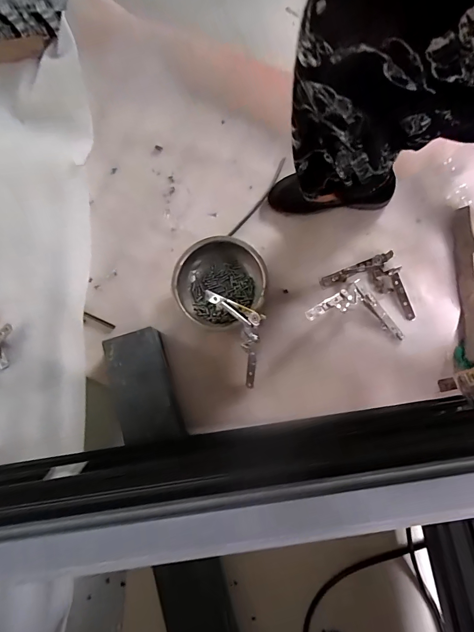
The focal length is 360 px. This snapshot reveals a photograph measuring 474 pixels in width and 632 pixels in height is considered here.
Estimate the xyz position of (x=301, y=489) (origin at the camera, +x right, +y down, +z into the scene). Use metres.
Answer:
(0.049, 0.131, 0.265)

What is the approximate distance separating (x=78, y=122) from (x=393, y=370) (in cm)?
96.5

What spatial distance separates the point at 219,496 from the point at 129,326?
52.4cm

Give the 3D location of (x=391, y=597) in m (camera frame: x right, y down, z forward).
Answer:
(0.271, 0.493, 0.603)

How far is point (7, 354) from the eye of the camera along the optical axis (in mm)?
738

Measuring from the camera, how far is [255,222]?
2.562ft

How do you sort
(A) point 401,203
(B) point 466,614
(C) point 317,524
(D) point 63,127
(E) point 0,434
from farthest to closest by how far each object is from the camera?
1. (D) point 63,127
2. (A) point 401,203
3. (E) point 0,434
4. (B) point 466,614
5. (C) point 317,524

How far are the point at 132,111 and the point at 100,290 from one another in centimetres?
43.5

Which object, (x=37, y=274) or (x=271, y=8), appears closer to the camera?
(x=37, y=274)

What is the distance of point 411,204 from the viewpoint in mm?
784

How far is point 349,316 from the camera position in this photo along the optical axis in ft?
2.31

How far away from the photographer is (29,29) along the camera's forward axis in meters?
0.94

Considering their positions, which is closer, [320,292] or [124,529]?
[124,529]

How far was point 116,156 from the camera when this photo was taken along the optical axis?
831 mm

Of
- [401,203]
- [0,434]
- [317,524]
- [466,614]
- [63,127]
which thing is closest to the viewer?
[317,524]

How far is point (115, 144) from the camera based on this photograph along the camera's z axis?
828mm

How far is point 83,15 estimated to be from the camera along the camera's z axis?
0.92 metres

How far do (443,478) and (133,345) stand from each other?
1.827 ft

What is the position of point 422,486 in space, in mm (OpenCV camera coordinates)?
(136, 125, 256)

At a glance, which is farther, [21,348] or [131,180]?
[131,180]

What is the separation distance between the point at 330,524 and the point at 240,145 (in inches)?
32.45

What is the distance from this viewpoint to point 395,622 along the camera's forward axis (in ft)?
1.94

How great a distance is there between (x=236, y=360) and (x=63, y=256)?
0.47m
